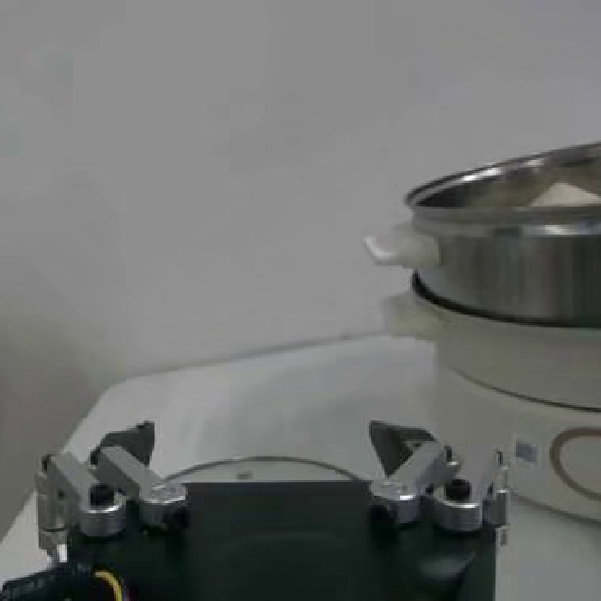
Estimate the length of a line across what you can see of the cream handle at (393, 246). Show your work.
Actual size ≈ 5.6 cm
Opposite edges: (366, 246), (438, 246)
Size in pixels = 438 - 366 = 72 px
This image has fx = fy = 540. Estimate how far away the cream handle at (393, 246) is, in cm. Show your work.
Distance = focal length · actual size / size in pixels = 540 · 5.6 / 72 = 42.0 cm
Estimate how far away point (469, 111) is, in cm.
66.5
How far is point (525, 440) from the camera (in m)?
0.362
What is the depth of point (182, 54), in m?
0.677
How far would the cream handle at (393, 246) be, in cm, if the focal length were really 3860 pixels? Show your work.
Distance = focal length · actual size / size in pixels = 3860 · 5.6 / 72 = 300.2 cm
